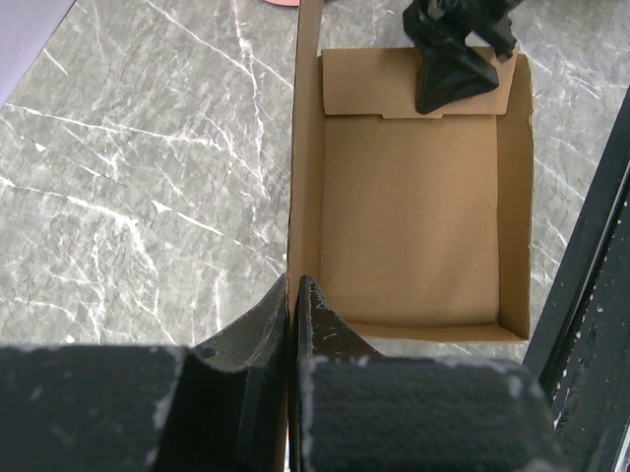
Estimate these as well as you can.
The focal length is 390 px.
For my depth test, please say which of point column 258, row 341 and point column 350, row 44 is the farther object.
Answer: point column 350, row 44
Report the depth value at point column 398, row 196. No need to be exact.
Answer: 0.39 m
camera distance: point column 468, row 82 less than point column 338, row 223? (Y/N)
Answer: Y
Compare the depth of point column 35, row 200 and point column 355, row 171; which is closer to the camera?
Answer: point column 355, row 171
